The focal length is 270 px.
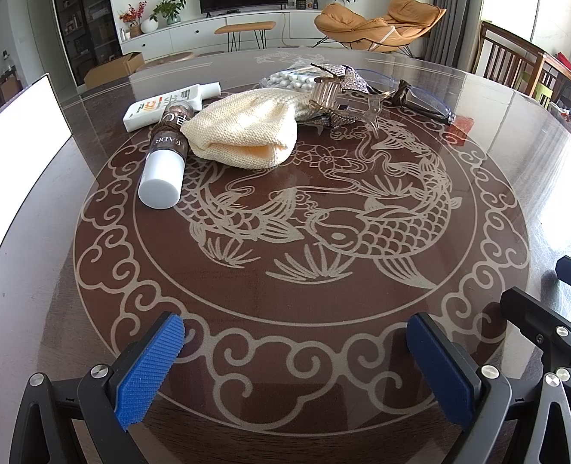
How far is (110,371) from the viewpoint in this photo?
2.48 inches

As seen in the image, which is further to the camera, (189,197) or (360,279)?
(189,197)

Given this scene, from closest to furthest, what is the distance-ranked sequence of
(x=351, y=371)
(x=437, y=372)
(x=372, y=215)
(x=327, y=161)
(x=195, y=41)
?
1. (x=437, y=372)
2. (x=351, y=371)
3. (x=372, y=215)
4. (x=327, y=161)
5. (x=195, y=41)

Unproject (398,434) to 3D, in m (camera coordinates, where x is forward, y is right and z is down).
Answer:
(0.080, 0.047, 0.085)

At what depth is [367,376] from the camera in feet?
0.322

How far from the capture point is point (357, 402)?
91 mm

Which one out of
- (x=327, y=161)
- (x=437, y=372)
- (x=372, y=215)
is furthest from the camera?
(x=327, y=161)

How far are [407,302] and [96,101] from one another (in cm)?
51.1

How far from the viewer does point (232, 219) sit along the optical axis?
0.153 m

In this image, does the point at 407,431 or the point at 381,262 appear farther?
the point at 381,262

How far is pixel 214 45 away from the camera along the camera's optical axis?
2105 mm

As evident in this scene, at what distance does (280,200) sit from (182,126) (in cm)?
8.5

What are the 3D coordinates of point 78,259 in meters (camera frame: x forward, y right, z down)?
(0.138, -0.140, 0.017)

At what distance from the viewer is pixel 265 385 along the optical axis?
98mm

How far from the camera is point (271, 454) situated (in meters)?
0.079

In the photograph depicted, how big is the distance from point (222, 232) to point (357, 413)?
0.116m

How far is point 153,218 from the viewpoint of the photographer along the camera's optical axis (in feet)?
0.513

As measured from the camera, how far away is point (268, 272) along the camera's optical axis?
131 millimetres

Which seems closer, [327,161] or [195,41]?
[327,161]

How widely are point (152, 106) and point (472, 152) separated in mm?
329

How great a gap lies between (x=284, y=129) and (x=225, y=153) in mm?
40

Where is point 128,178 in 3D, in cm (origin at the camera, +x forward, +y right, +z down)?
(18.4, -12.7, -4.4)

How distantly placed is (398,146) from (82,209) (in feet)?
0.864
